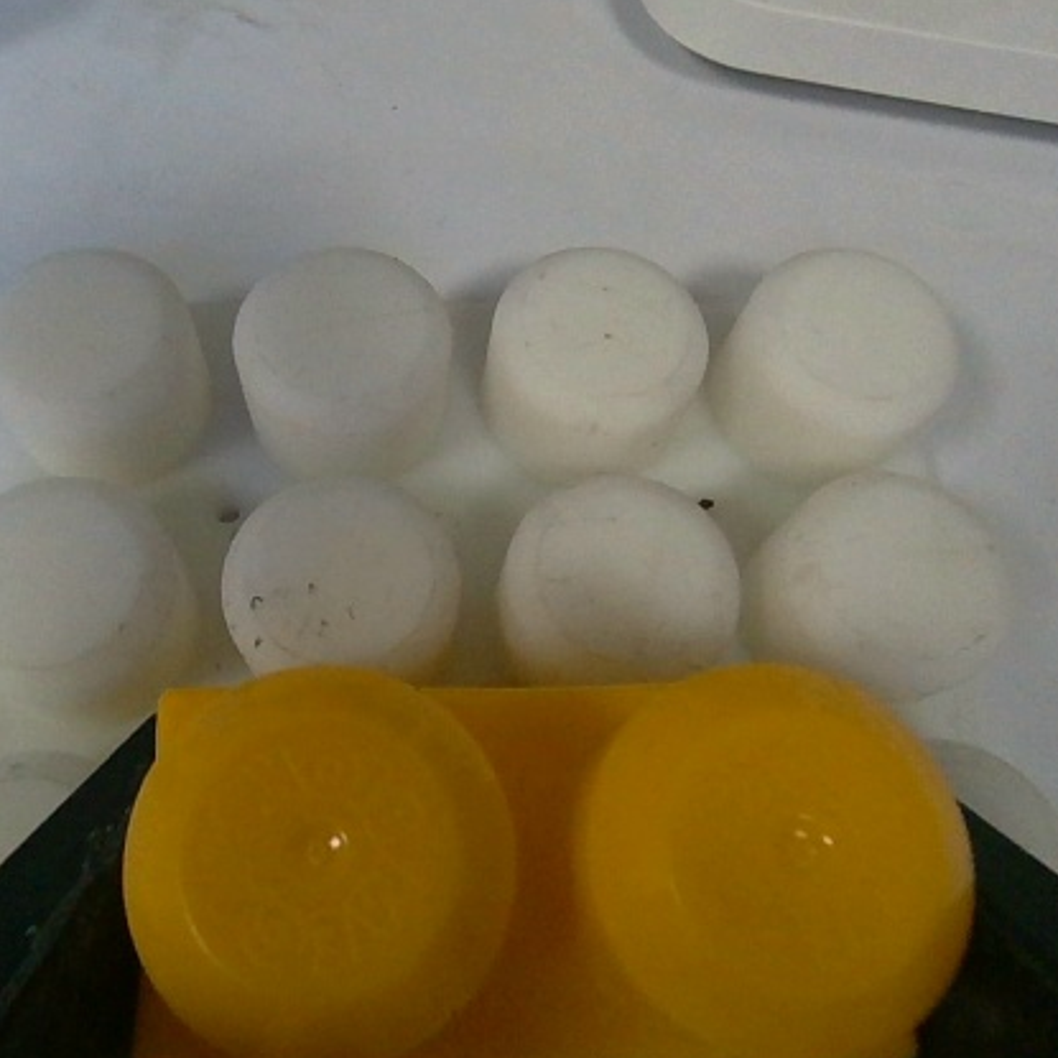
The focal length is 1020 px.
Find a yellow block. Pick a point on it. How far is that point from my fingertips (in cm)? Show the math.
Where the fingertips would meet: pixel (504, 757), depth ≈ 10.2 cm
Yellow block: pixel (704, 870), depth ≈ 6.3 cm
Ahead = object depth − fingertip depth = 6.3 − 10.2 = -3.9 cm
Right of the fingertips ≈ 0.9 cm
Down from the fingertips ≈ 0.0 cm
Straight-line distance = √(ahead² + right² + down²) = √((-3.9)² + 0.9² + 0.0²) = 4.0 cm
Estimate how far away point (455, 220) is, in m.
0.146
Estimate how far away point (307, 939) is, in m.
0.061
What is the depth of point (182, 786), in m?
0.065
